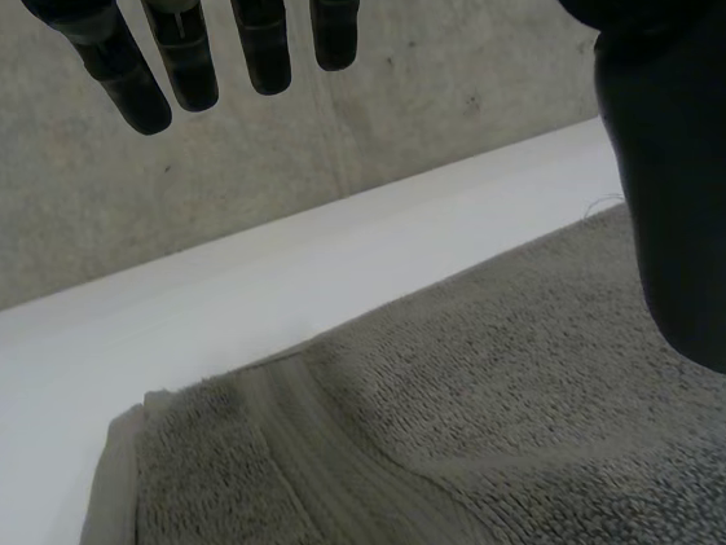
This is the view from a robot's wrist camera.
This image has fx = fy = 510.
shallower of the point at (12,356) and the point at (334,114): The point at (12,356).
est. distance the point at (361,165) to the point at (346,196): 4.6 centimeters.
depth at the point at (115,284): 55.0 centimeters.
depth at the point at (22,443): 31.3 centimeters.
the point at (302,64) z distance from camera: 61.5 centimeters.
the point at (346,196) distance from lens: 68.1 centimeters.
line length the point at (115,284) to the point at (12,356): 13.8 centimeters.
